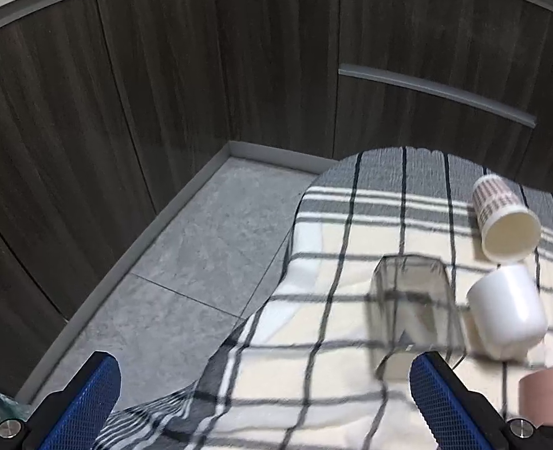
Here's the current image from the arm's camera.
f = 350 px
Which lies at a shorter distance from the camera: the spot at (272, 399) or the spot at (119, 301)?
=> the spot at (272, 399)
Which of these is closer to the viewer: the spot at (207, 433) or the spot at (350, 249)?
=> the spot at (207, 433)
Tell me the distance between the spot at (272, 399) and the spot at (177, 195).
=> 35.6 in
Range to the spot at (177, 195)?
=> 41.9 in
The spot at (451, 29) closer than 20 in to the lens? Yes or no?
=> no
the depth at the spot at (81, 83)?
=> 23.6 in
